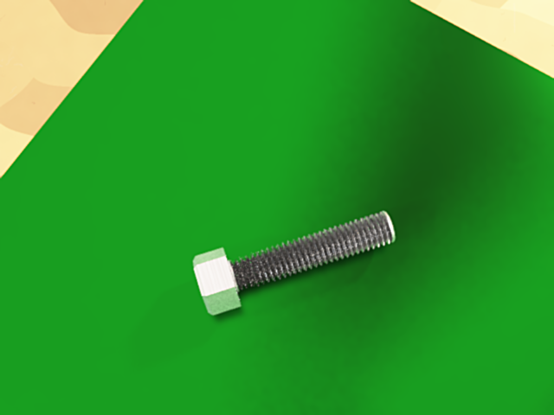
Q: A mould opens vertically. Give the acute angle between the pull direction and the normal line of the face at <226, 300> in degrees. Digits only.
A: 60
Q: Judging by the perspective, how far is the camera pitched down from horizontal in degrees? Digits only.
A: 73
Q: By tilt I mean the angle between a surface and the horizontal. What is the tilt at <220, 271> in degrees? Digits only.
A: 0
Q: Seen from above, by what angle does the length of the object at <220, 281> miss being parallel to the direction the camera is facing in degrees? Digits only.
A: 72
